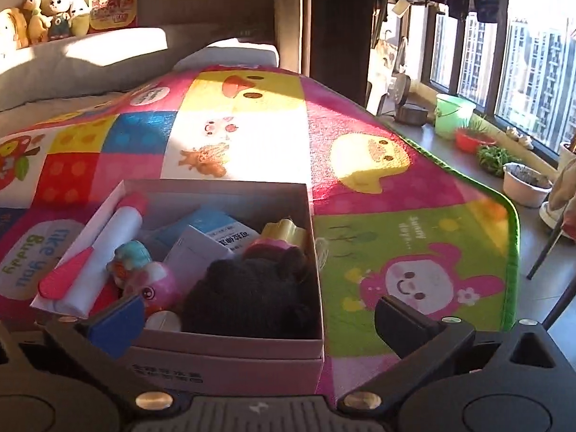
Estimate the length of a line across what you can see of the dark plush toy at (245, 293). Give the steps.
Real span: about 7.3 cm
Endpoints: (189, 293), (300, 293)
Span in the image = 300 - 189 = 111 px
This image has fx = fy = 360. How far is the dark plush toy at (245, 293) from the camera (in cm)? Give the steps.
Distance from the camera = focal length * real span / span in the image = 360 * 7.3 / 111 = 23.7 cm
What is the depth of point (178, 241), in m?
0.288
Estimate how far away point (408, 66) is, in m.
3.463
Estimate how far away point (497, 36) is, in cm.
205.3
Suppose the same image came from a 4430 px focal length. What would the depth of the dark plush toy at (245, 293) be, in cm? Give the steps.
Distance from the camera = focal length * real span / span in the image = 4430 * 7.3 / 111 = 291.3 cm
